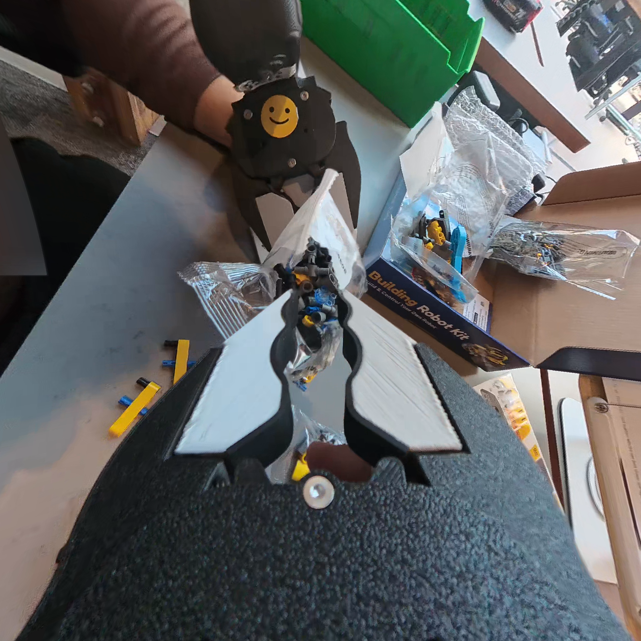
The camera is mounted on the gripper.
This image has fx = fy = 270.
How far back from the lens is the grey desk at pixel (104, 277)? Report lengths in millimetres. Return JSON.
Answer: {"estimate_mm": 213}
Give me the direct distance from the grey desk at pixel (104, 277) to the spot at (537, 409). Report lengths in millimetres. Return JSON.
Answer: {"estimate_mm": 542}
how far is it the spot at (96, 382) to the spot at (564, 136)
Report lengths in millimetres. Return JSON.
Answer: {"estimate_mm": 968}
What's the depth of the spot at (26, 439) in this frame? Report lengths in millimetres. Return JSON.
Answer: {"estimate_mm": 171}
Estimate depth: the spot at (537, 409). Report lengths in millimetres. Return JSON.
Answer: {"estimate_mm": 390}
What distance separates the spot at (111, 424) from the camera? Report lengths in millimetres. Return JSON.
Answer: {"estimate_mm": 190}
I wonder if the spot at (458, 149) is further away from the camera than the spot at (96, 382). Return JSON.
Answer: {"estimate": true}
